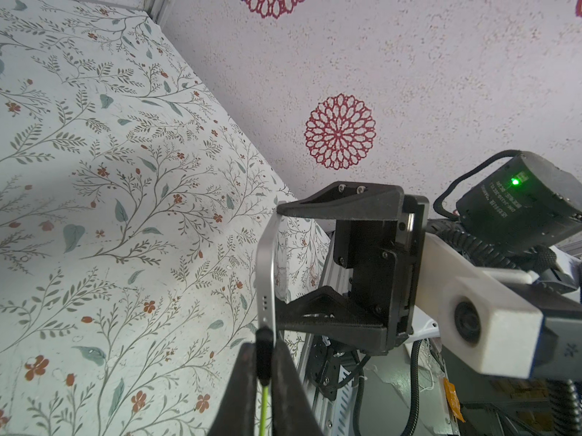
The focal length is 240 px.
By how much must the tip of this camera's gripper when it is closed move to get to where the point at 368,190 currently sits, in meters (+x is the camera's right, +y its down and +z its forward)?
(0.060, -0.067, 0.075)

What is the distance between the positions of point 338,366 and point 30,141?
0.536 meters

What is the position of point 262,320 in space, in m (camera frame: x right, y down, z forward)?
(-0.012, 0.039, 0.099)

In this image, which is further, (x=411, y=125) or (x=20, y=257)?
(x=411, y=125)

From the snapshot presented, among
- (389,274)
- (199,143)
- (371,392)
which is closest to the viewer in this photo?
(389,274)

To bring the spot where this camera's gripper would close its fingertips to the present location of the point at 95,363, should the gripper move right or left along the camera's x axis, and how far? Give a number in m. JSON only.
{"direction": "left", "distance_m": 0.178}

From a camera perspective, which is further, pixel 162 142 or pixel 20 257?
pixel 162 142

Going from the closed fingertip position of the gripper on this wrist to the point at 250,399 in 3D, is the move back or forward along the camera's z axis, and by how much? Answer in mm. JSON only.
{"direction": "back", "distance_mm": 28}

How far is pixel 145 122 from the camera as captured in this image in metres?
0.382

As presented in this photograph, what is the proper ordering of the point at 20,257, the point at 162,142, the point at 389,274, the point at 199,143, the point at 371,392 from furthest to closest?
the point at 371,392 > the point at 199,143 > the point at 162,142 > the point at 20,257 > the point at 389,274

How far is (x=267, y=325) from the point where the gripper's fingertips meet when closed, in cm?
1.0

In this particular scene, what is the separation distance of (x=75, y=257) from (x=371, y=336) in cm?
29.5

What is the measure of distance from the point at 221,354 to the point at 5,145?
33.1 cm

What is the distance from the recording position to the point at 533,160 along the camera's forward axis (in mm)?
194

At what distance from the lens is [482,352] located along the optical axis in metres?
0.115

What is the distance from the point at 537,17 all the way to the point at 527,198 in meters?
0.466

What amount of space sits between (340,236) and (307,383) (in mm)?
283

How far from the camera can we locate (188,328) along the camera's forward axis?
0.959 ft

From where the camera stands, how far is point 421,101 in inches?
21.31

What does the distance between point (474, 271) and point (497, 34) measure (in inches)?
21.08

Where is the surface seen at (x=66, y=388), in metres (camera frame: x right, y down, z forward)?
(-0.196, 0.140, 0.197)

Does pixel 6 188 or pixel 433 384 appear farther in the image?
pixel 433 384

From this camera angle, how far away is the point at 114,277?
258 millimetres

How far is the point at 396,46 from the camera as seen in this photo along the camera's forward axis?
50.8cm

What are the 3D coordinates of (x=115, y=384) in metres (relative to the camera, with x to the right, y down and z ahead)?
(-0.170, 0.151, 0.222)

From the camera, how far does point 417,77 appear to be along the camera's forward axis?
523mm

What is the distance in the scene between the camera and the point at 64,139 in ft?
0.925
